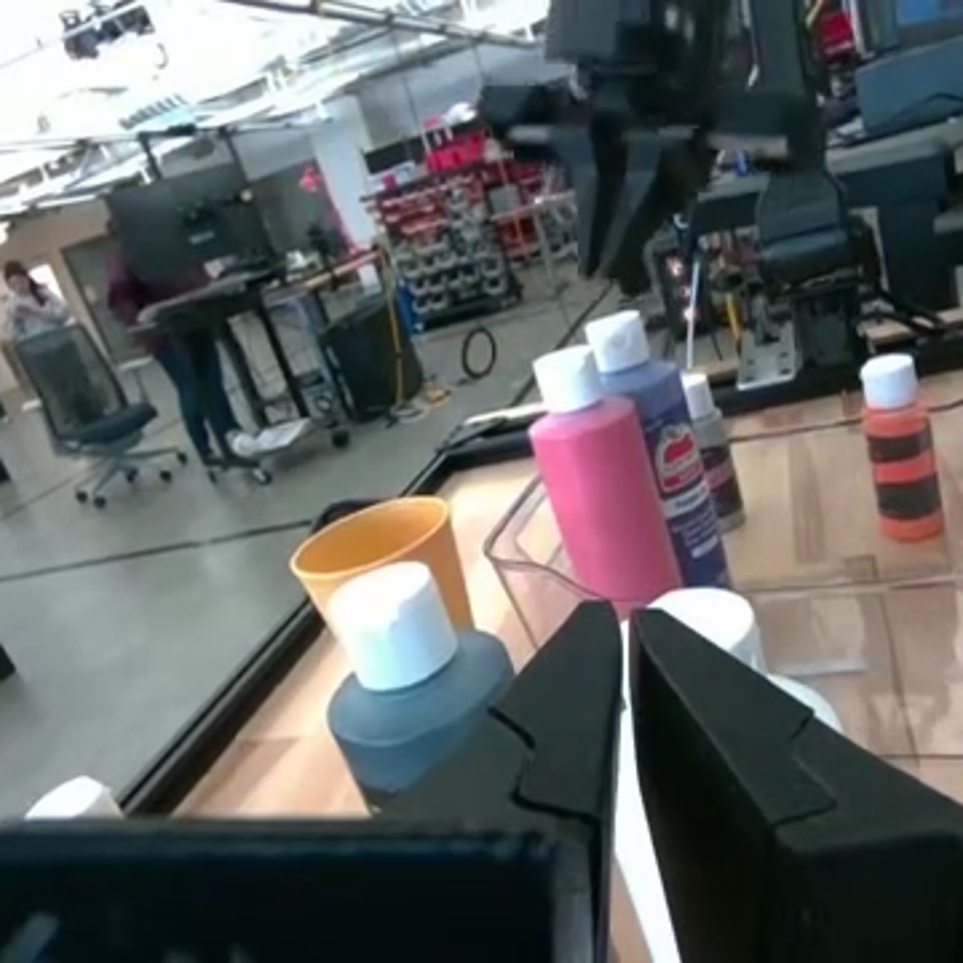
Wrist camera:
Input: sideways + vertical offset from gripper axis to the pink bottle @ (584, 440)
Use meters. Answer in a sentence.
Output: The alignment correction needed for the pink bottle @ (584, 440) in the gripper's frame is 0.005 meters to the right and 0.042 meters down.
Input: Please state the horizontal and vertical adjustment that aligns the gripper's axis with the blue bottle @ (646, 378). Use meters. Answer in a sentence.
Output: The alignment correction needed for the blue bottle @ (646, 378) in the gripper's own frame is 0.036 meters to the right and 0.031 meters down.
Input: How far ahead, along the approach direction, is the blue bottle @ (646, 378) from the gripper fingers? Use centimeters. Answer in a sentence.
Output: Along the gripper's pointing direction, the blue bottle @ (646, 378) lies ahead of the fingertips by 29.1 centimeters.
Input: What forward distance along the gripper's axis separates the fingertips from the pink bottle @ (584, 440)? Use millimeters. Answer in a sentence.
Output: The fingertips would come level with the pink bottle @ (584, 440) after a forward move of 230 millimeters.
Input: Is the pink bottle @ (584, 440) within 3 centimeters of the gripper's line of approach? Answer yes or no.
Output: No
